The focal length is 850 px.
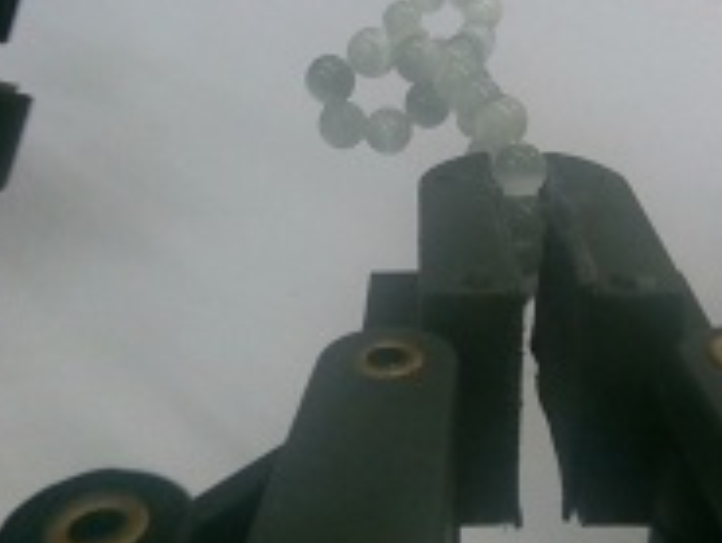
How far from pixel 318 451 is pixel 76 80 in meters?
0.283

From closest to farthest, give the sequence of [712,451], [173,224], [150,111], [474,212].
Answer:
[712,451]
[474,212]
[173,224]
[150,111]

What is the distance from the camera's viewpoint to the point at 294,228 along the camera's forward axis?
0.265 metres

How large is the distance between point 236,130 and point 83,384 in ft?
0.346

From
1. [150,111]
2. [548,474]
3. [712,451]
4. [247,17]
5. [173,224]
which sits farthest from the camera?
[247,17]

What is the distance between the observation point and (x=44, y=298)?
250 mm

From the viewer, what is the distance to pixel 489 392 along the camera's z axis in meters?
0.081

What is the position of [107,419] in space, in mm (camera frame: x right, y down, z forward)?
(-63, 37, 224)

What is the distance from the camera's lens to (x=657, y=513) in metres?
0.080

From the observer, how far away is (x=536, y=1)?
0.343m

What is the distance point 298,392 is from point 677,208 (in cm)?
13.5

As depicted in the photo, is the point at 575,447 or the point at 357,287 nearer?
the point at 575,447

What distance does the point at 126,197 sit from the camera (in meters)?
0.277

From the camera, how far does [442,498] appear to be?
5.8 cm

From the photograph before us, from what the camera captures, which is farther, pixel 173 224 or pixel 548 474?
pixel 173 224

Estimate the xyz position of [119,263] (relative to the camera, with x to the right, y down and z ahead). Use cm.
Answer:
(-7.0, -0.3, 25.8)

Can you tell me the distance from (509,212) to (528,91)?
22.2cm

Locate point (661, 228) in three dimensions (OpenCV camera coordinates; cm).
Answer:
(9.5, -1.4, 26.0)

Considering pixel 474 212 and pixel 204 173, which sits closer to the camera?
pixel 474 212

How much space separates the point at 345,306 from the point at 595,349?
169mm

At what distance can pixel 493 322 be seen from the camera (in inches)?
3.13

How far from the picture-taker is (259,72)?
1.042ft

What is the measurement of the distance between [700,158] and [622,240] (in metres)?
0.217
